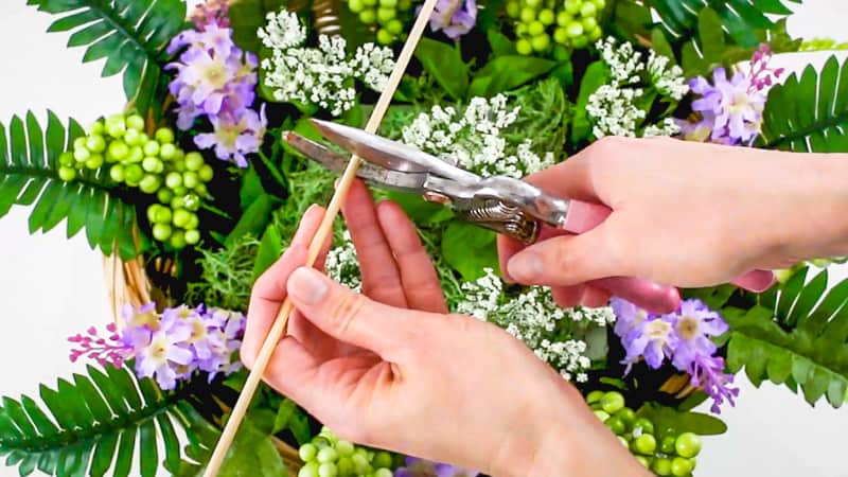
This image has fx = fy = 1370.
Q: Find the true width of the purple flower near (731,103). Report lengths in centimeters. Round it. Answer in a sentence.
A: The physical width of the purple flower near (731,103) comes out to 4 cm.
Q: Pick the nearer of the garden shears near (474,198) and the purple flower near (731,103). Answer in a sentence.
A: Between the garden shears near (474,198) and the purple flower near (731,103), the one that comes first in depth is the garden shears.
Q: Length of the garden shears near (474,198) (centimeters)? Round it. Answer in a sentence.
A: The physical length of the garden shears near (474,198) comes to roughly 18 cm.
